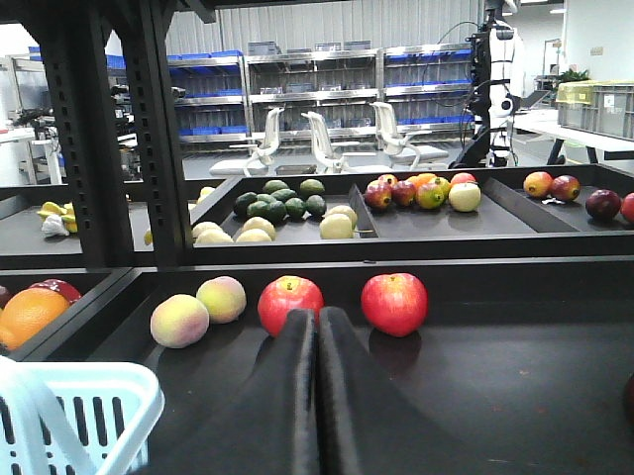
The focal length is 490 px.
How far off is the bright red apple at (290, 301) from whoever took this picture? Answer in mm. 700 mm
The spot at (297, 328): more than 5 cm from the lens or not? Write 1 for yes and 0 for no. 1
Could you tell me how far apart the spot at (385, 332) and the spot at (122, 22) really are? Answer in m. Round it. 0.62 m
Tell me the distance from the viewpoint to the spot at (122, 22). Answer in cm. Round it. 75 cm
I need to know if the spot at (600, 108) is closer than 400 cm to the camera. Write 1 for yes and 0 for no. 1
